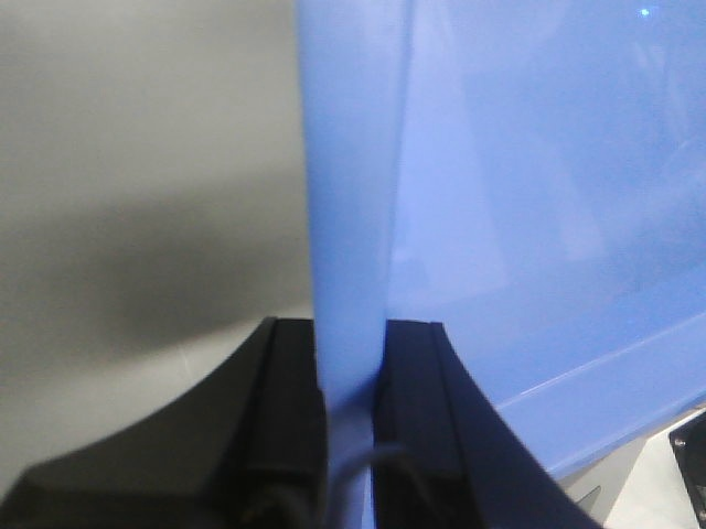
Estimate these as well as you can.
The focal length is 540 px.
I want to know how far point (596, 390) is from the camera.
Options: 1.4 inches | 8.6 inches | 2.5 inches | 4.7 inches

8.6 inches

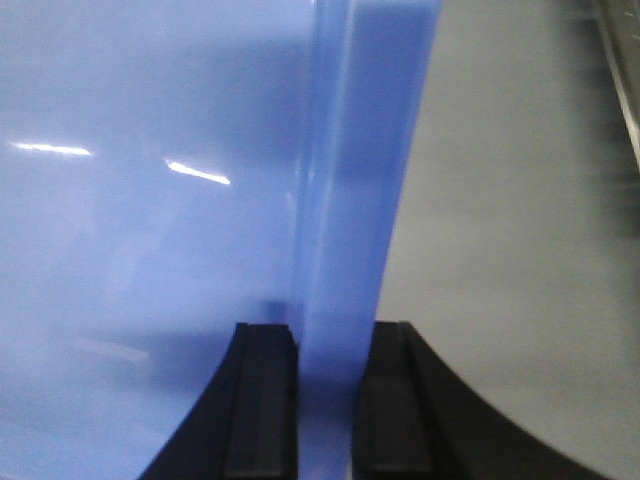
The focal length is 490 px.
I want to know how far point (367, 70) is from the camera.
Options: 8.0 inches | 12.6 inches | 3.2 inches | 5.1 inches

3.2 inches

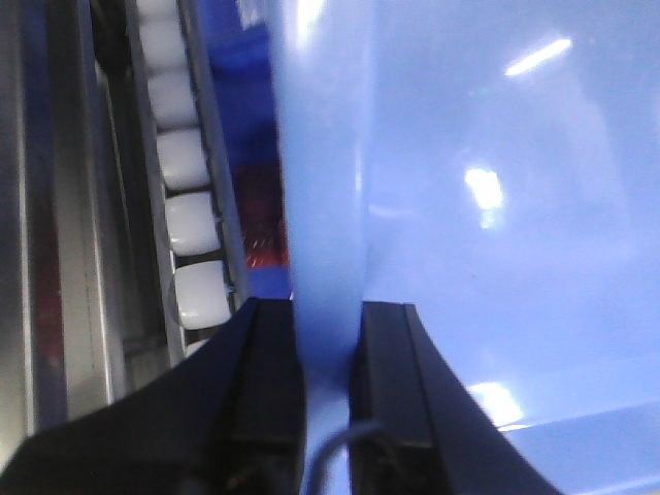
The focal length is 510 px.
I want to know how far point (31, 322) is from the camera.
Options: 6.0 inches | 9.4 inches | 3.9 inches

9.4 inches

